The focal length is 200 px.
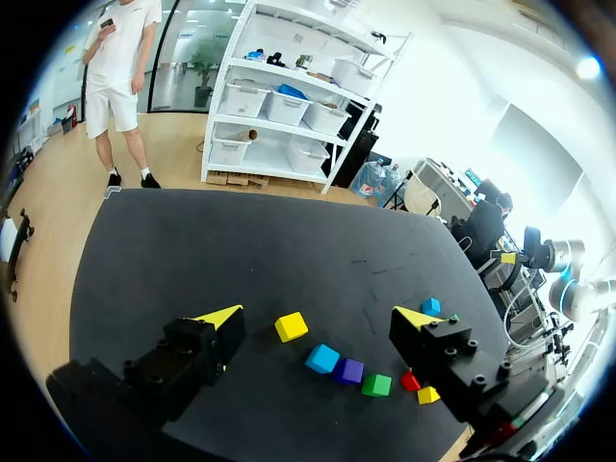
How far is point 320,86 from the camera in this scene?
115.2 cm

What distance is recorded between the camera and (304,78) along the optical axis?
110.2cm

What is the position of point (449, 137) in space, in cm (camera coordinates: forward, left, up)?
(253.0, -219.1, 162.1)

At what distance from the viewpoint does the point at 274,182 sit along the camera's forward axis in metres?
1.762

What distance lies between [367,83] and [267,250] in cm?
148.6

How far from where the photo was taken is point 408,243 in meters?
0.557

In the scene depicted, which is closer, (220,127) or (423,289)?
(423,289)

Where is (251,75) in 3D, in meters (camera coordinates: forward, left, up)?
(1.228, 0.543, 1.325)

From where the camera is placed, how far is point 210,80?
2016 mm

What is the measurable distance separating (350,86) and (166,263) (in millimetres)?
1539

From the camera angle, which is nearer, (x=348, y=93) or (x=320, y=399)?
(x=320, y=399)

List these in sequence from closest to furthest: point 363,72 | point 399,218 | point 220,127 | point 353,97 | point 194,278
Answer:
1. point 194,278
2. point 399,218
3. point 363,72
4. point 353,97
5. point 220,127

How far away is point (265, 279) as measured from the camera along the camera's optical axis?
0.992 ft

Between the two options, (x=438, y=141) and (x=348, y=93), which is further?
(x=438, y=141)

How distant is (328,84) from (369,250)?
4.276 feet

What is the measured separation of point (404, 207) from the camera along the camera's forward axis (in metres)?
1.892

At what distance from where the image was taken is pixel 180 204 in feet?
1.042

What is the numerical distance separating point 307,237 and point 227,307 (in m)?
0.210

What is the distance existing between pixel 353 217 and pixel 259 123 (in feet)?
3.653

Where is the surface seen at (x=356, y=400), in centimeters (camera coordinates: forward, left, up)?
(21.8, -5.7, -24.1)

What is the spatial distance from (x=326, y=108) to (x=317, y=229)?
1.281 meters

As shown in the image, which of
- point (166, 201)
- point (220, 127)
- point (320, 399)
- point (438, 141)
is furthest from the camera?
point (438, 141)

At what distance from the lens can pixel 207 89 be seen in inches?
83.27
